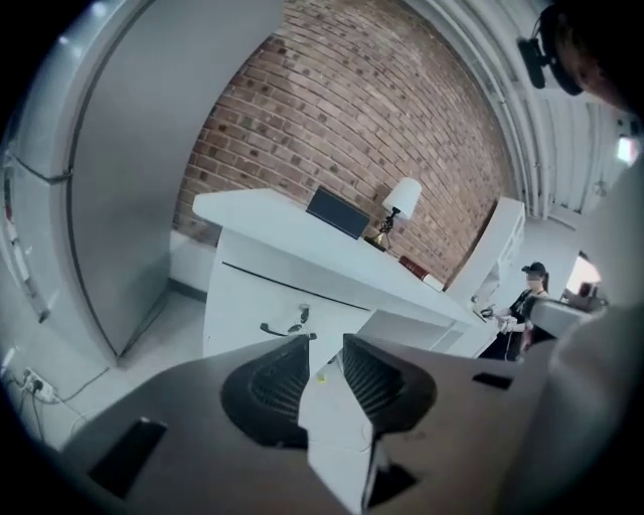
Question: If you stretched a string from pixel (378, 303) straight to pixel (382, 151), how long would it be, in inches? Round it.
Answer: 29 inches

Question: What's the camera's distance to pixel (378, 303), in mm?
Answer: 306 millimetres

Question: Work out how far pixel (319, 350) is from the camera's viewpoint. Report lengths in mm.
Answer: 337 millimetres

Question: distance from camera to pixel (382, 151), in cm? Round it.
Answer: 64 centimetres

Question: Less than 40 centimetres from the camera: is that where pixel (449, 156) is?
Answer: no

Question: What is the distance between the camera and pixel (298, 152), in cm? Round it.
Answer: 57 centimetres

